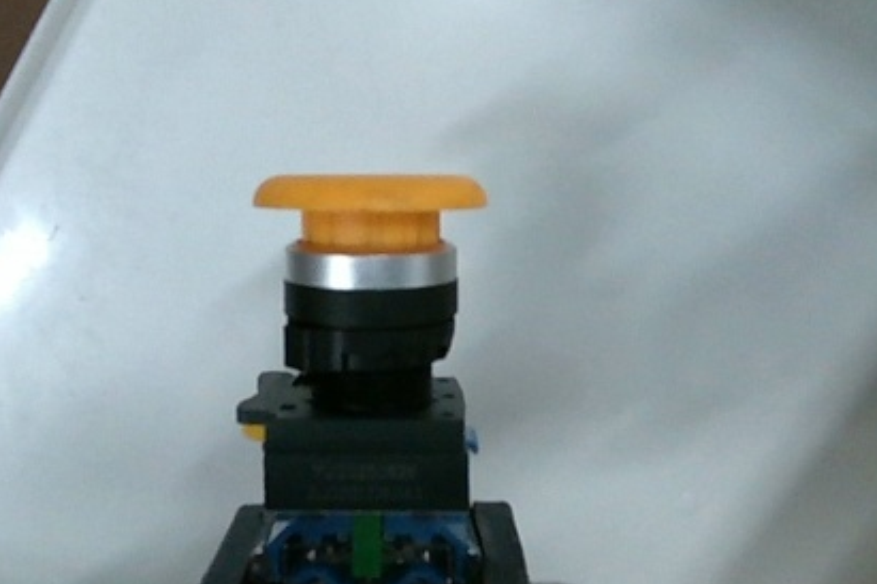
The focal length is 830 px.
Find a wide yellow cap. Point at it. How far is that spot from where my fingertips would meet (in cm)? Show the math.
Where the fingertips would meet: pixel (373, 546), depth ≈ 16.4 cm
Wide yellow cap: pixel (353, 212), depth ≈ 14.0 cm
Ahead = object depth - fingertip depth = 14.0 - 16.4 = -2.4 cm
Right of the fingertips ≈ -0.2 cm
Down from the fingertips ≈ -6.6 cm
Total distance = sqrt(ahead^2 + right^2 + down^2) = sqrt((-2.4)^2 + (-0.2)^2 + (-6.6)^2) = 7.0 cm
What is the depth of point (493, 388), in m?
0.202
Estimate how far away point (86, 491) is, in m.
0.213
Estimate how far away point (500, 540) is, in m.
0.142
